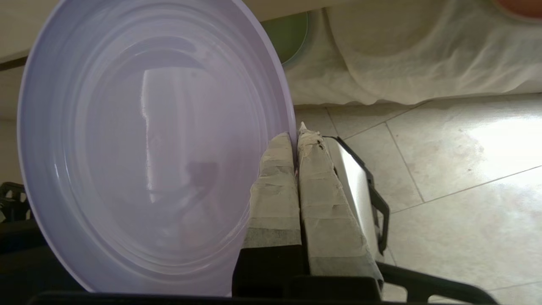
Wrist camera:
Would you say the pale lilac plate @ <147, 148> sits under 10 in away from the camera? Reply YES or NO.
YES

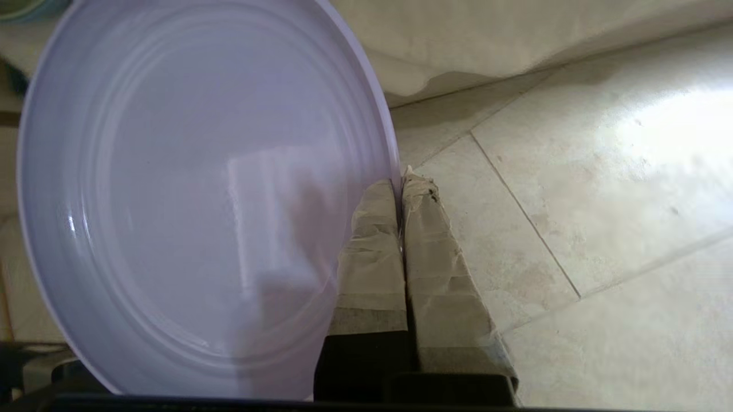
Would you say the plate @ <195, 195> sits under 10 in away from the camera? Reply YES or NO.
YES

